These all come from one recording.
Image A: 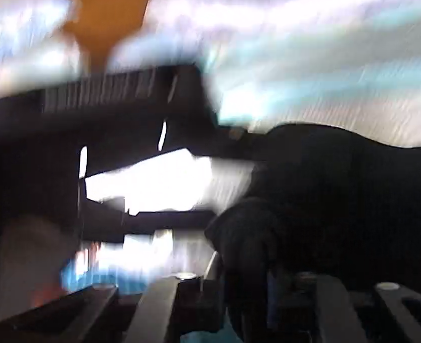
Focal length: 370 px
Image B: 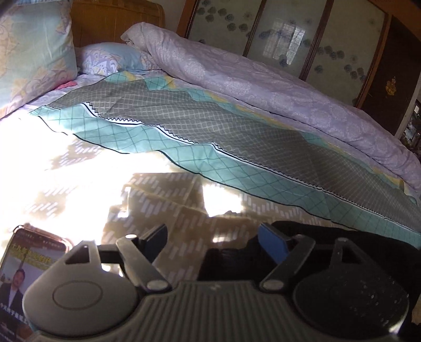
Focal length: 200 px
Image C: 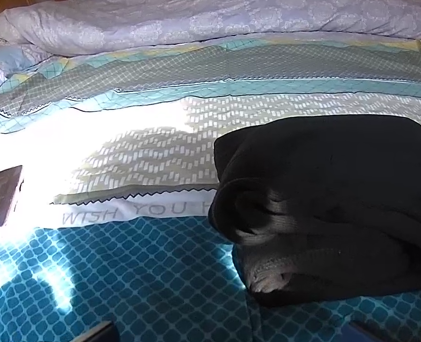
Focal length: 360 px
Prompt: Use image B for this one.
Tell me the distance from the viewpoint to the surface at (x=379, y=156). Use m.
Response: ~0.682m

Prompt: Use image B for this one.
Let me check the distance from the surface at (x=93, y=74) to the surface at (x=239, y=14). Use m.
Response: ~1.690m

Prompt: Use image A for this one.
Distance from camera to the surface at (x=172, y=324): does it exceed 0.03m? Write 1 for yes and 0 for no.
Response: 1

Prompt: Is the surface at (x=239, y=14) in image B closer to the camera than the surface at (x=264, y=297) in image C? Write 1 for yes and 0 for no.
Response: 0

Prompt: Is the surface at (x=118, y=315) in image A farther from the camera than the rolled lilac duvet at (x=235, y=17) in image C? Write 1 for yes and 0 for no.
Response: 0

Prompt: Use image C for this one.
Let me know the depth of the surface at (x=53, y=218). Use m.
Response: ~0.343m

